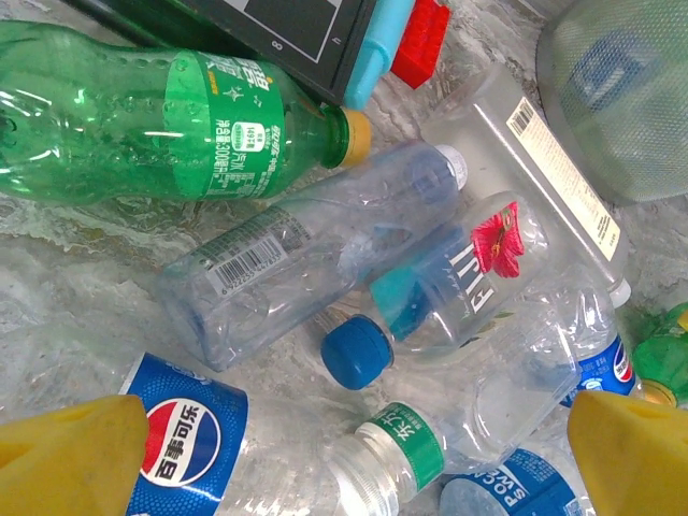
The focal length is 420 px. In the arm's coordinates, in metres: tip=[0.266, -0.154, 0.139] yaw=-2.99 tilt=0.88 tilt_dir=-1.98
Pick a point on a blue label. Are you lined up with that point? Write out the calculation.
Blue label: pixel (197, 414)
Where the gripper would land if lowered straight down: (244, 399)
Error right in the picture: about -0.018 m
Error up in the picture: about -0.004 m
Picture right, in the arm's axes = (cos(yaw), sin(yaw)) = (cos(-2.99), sin(-2.99)) = (-0.989, -0.151)
Picture up, in the arm's axes = (-sin(yaw), cos(yaw)) = (0.151, -0.989)
Move = error right * picture right + error up * picture up = -0.018 * (-0.989, -0.151) + (-0.004) * (0.151, -0.989) = (0.017, 0.007) m
Target = tip + move = (0.266, -0.154) + (0.017, 0.007) = (0.283, -0.147) m
Length of the move = sqrt(0.017^2 + 0.007^2) = 0.018 m
Lined up (within 0.02 m)? 0.018 < 0.02, so yes
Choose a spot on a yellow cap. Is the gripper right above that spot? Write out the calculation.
Yellow cap: pixel (359, 124)
Where the gripper would land if lowered straight down: (244, 399)
Error right in the picture: about 0.052 m
Error up in the picture: about 0.133 m
Picture right, in the arm's axes = (cos(yaw), sin(yaw)) = (cos(-2.99), sin(-2.99)) = (-0.989, -0.151)
Picture up, in the arm's axes = (-sin(yaw), cos(yaw)) = (0.151, -0.989)
Move = error right * picture right + error up * picture up = 0.052 * (-0.989, -0.151) + 0.133 * (0.151, -0.989) = (-0.031, -0.139) m
Target = tip + move = (0.266, -0.154) + (-0.031, -0.139) = (0.235, -0.293) m
Length of the move = sqrt((-0.031)^2 + (-0.139)^2) = 0.142 m
Lined up (within 0.02 m)? 0.142 >= 0.02, so no
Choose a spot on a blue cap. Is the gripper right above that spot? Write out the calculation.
Blue cap: pixel (357, 349)
Where the gripper would land if lowered straight down: (244, 399)
Error right in the picture: about 0.054 m
Error up in the picture: about 0.020 m
Picture right, in the arm's axes = (cos(yaw), sin(yaw)) = (cos(-2.99), sin(-2.99)) = (-0.989, -0.151)
Picture up, in the arm's axes = (-sin(yaw), cos(yaw)) = (0.151, -0.989)
Move = error right * picture right + error up * picture up = 0.054 * (-0.989, -0.151) + 0.020 * (0.151, -0.989) = (-0.050, -0.028) m
Target = tip + move = (0.266, -0.154) + (-0.050, -0.028) = (0.216, -0.182) m
Length of the move = sqrt((-0.050)^2 + (-0.028)^2) = 0.057 m
Lined up (within 0.02 m)? 0.057 >= 0.02, so no
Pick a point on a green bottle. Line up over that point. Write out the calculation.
Green bottle: pixel (103, 120)
Where the gripper would land if lowered straight down: (244, 399)
Error right in the picture: about -0.058 m
Error up in the picture: about 0.090 m
Picture right, in the arm's axes = (cos(yaw), sin(yaw)) = (cos(-2.99), sin(-2.99)) = (-0.989, -0.151)
Picture up, in the arm's axes = (-sin(yaw), cos(yaw)) = (0.151, -0.989)
Move = error right * picture right + error up * picture up = -0.058 * (-0.989, -0.151) + 0.090 * (0.151, -0.989) = (0.071, -0.080) m
Target = tip + move = (0.266, -0.154) + (0.071, -0.080) = (0.337, -0.234) m
Length of the move = sqrt(0.071^2 + (-0.080)^2) = 0.107 m
Lined up before the move (within 0.02 m)? 0.107 >= 0.02, so no
